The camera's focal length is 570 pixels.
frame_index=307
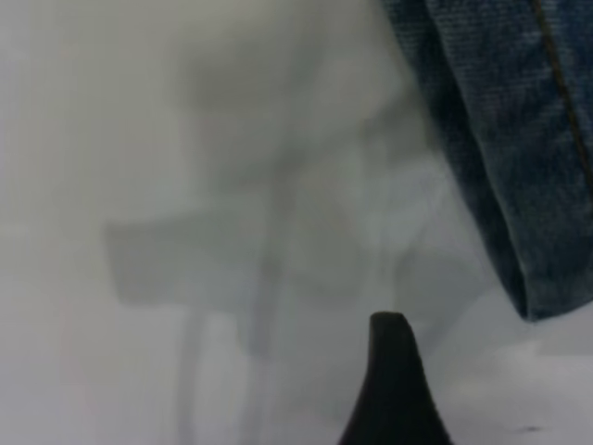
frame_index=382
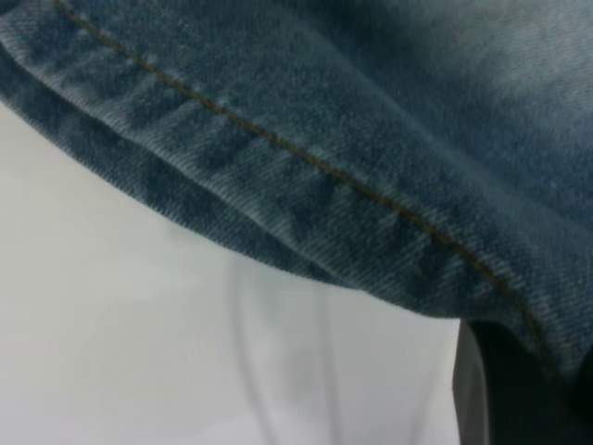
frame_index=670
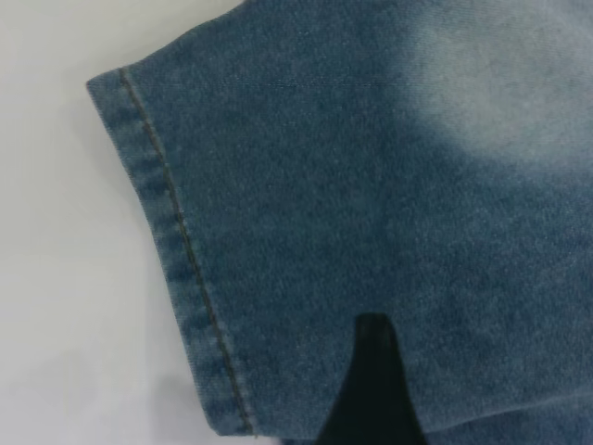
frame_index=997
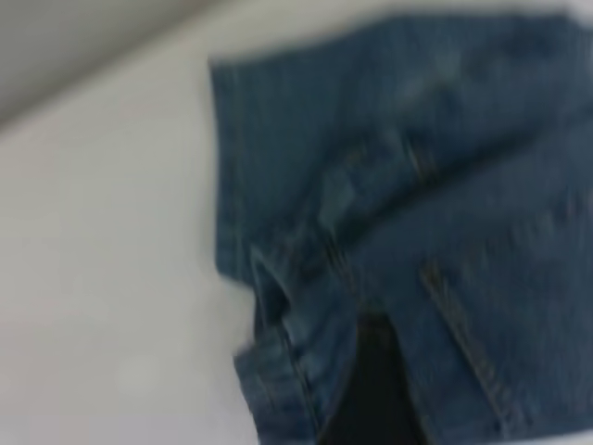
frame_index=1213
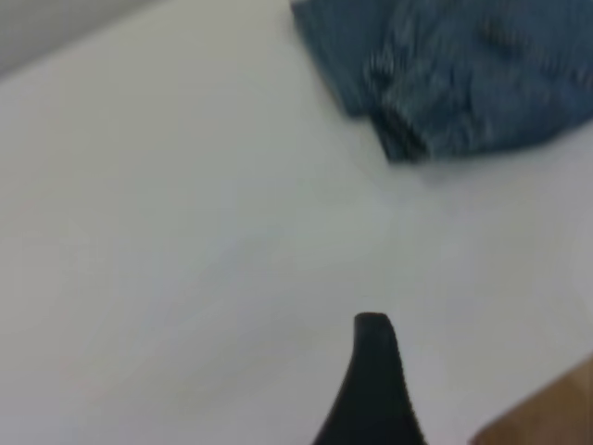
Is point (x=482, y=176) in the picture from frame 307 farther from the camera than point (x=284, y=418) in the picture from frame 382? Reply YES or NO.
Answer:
NO
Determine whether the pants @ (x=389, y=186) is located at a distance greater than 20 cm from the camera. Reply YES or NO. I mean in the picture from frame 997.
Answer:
YES
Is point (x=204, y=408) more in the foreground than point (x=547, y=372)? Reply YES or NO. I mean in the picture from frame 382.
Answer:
NO
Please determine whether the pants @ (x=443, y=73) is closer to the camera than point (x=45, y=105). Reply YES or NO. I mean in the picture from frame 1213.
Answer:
YES
